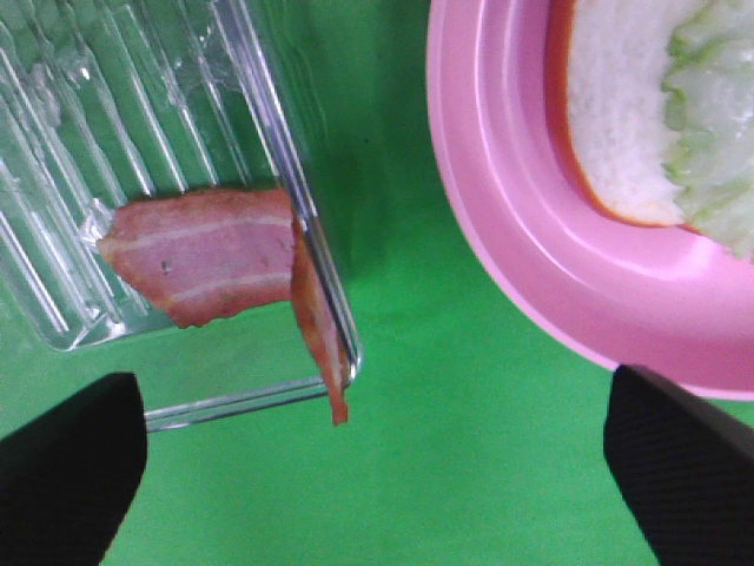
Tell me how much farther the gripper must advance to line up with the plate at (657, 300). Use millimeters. Approx. 73 millimeters
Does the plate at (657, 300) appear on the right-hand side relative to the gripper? Yes
